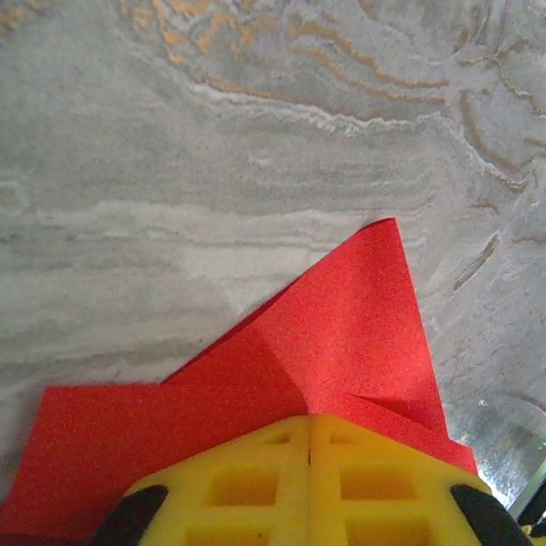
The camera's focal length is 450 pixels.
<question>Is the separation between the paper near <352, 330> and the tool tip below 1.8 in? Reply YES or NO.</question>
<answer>YES.</answer>
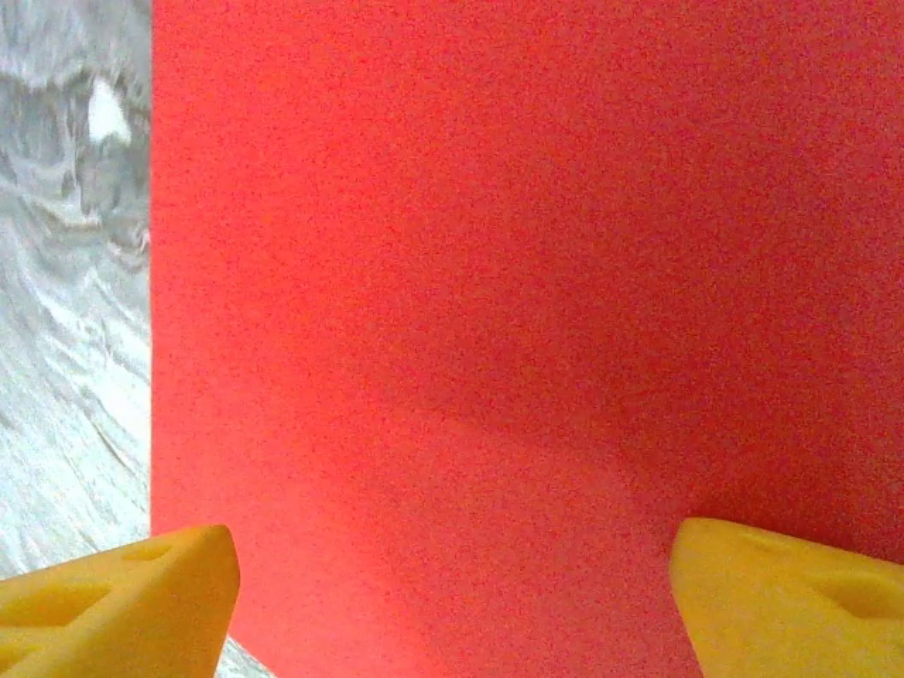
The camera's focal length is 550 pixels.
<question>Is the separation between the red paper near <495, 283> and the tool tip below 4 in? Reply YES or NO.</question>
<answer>YES.</answer>
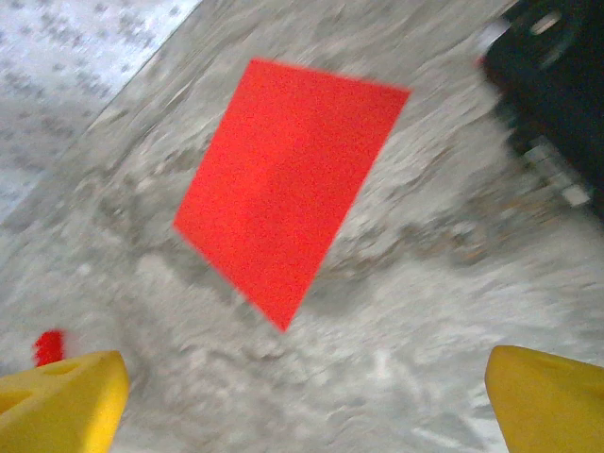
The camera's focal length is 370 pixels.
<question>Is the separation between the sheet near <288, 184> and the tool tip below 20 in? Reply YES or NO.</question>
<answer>YES.</answer>
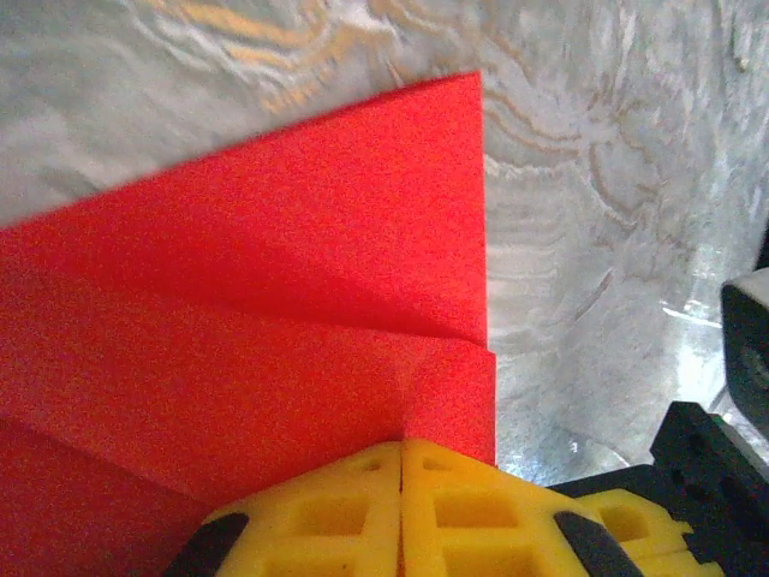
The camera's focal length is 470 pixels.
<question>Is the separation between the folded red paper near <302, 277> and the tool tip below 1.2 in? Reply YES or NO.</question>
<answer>NO.</answer>
